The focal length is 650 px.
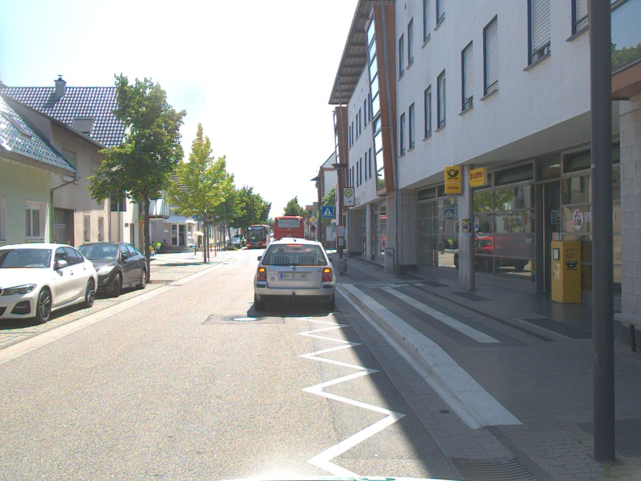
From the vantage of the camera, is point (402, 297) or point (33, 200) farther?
point (33, 200)

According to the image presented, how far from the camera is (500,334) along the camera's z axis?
30.3 ft

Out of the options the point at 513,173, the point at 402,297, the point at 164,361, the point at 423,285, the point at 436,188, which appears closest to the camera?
the point at 164,361

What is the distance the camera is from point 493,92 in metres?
13.4

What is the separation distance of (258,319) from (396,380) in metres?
5.59

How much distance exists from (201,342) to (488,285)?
992cm

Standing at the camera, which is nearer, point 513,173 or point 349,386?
point 349,386

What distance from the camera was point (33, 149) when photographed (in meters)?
22.8

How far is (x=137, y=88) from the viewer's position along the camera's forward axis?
23.4m

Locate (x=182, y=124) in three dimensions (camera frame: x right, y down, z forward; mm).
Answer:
(-5090, -4076, 23724)

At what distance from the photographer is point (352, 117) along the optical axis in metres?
41.9

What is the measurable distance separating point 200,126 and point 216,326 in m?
31.5

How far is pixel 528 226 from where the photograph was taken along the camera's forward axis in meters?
15.6

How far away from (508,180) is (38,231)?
18.1 metres

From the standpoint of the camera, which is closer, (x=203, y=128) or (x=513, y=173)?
(x=513, y=173)

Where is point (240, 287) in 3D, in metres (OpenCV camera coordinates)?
(-2.46, 1.38, 19.87)

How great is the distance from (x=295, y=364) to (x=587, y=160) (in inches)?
335

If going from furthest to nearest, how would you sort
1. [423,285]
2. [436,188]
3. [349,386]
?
[436,188], [423,285], [349,386]

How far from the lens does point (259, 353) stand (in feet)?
28.1

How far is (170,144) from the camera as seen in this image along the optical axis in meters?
23.5

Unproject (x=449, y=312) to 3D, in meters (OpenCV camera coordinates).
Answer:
(2.35, 1.25, 11.79)

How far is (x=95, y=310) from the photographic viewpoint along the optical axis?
46.9 ft

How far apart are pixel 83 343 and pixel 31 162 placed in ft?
45.9
